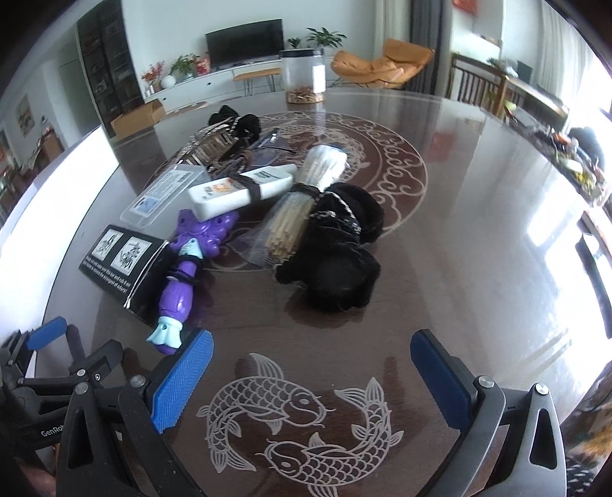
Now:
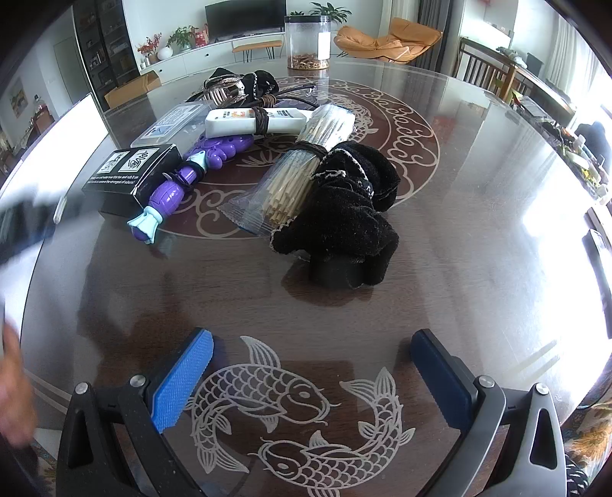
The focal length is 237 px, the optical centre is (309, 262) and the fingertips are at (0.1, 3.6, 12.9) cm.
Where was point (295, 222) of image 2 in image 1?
[294, 257]
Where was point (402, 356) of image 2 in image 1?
[391, 367]
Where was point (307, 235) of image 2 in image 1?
[302, 268]
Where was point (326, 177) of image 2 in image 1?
[318, 217]
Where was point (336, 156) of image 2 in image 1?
[326, 198]
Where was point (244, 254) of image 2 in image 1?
[252, 284]
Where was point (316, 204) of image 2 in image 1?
[310, 242]
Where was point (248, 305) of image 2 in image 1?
[257, 327]
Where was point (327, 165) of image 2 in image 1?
[319, 207]
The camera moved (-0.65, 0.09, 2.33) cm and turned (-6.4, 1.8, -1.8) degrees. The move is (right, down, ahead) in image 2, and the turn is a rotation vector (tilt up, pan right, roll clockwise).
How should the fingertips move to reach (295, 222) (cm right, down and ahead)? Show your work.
Match in image 1: (294, 257)
Lens distortion: small
Without the rotation = (294, 257) rotated by (6.4, -1.8, 1.8) degrees = (287, 230)
Parallax in x = 287 - 295 = -8 px, too small to triangulate
Estimated depth ≈ 11.7 cm
Right of the camera = (x - centre x) · depth / focal length = (295 - 309) · 11.7 / 237 = -0.7 cm
Down from the camera = (y - centre y) · depth / focal length = (222 - 262) · 11.7 / 237 = -2.0 cm
From the fingertips = (right, down, depth) - fingertips = (-0.7, -2.0, 11.7) - (0.1, 3.6, 12.9) = (-0.8, -5.6, -1.2) cm
Between the fingers? no
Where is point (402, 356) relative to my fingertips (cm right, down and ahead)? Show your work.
Match in image 1: (391, 367)
Lens distortion: too large to triangulate
Estimated depth ≈ 10.9 cm
Right of the camera ≈ 4.8 cm
Down from the camera ≈ 4.8 cm
From the fingertips = (right, down, depth) - fingertips = (4.8, 4.8, 10.9) - (0.1, 3.6, 12.9) = (4.7, 1.2, -2.0) cm
Between the fingers? maybe
